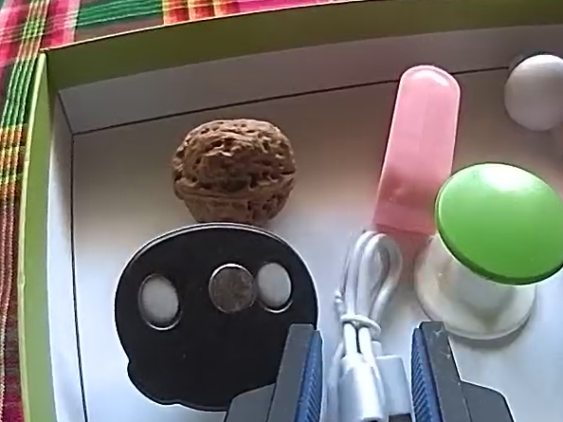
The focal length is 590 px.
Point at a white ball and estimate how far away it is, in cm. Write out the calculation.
Pixel: (544, 84)
Endpoints: (533, 129), (552, 55)
Size in pixels = sqrt((552 - 533)^2 + (129 - 55)^2) = 76 px
Physical size: about 2.5 cm
Distance = focal length * physical size / size in pixels = 590 * 2.5 / 76 = 19.4 cm
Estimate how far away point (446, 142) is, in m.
0.15
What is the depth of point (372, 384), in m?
0.12
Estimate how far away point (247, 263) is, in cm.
12.2
